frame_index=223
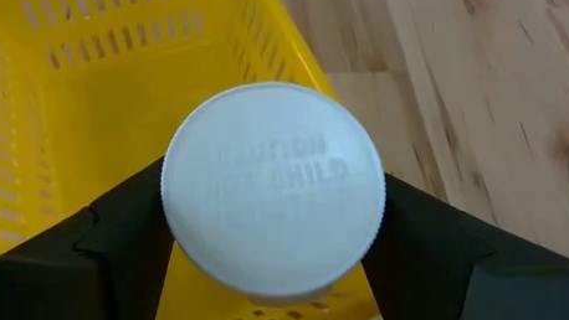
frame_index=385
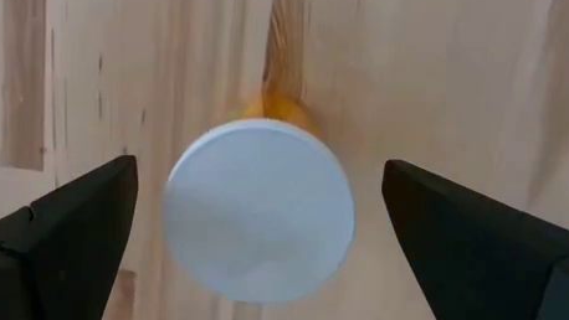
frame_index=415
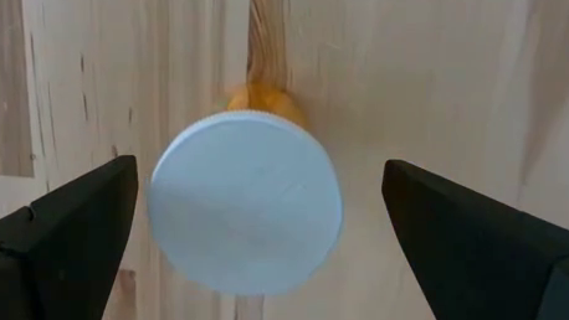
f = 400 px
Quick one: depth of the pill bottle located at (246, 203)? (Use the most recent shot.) 3.6 inches
